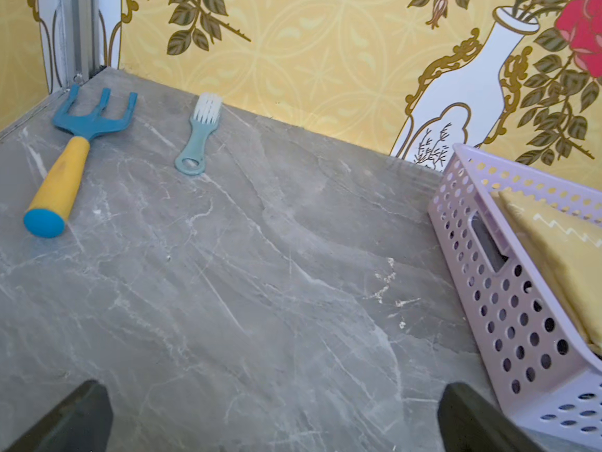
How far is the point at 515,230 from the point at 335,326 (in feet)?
0.669

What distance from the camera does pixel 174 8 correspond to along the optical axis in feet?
1.411

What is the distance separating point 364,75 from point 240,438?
44.6cm

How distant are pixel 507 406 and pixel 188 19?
0.506 metres

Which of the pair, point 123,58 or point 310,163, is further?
point 123,58

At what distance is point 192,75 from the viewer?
48.4 cm

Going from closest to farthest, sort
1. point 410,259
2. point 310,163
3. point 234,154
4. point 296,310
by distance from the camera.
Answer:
point 296,310, point 410,259, point 234,154, point 310,163

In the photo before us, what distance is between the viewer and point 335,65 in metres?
0.483

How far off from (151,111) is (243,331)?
28.9 cm

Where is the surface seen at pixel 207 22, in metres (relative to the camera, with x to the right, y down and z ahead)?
(-0.126, -0.256, 0.442)

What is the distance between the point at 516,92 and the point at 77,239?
57.5cm

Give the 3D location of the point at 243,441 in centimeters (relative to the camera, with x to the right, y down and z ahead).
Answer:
(-3.2, 10.8, 19.3)

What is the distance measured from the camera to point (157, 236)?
0.271m

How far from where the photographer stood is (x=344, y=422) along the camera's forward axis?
0.726 feet

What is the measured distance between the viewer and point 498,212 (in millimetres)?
303

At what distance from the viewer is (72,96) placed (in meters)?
0.358

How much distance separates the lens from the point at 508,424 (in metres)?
0.081

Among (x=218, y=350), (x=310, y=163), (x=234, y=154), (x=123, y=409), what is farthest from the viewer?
(x=310, y=163)

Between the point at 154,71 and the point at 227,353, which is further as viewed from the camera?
the point at 154,71

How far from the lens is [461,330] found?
31.1cm

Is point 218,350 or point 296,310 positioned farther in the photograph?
point 296,310

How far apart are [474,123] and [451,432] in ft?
1.752

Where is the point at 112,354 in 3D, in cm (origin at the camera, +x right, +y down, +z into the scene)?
(-11.1, 7.0, 19.8)
